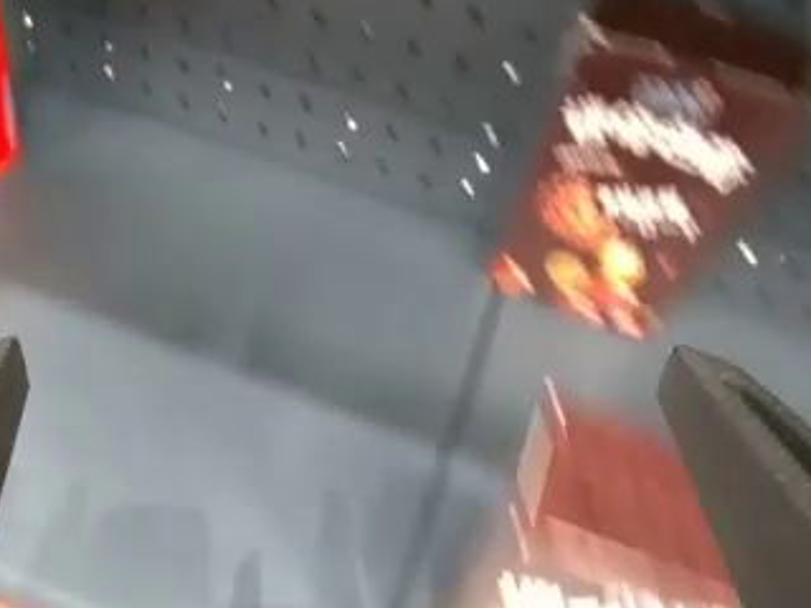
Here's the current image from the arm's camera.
Let me know the depth of the brown biscuit box at x=685, y=107. In centimeters, please. Roughly is fine. Leave out the unit. 35
Would you mind estimating how wide the brown biscuit box at x=685, y=107 is? In centimeters, please. Roughly is fine. Leave out the unit. 10
Can u tell how long the brown biscuit box at x=685, y=107 is
In centimeters, please. Roughly is fine. Leave out the unit. 16
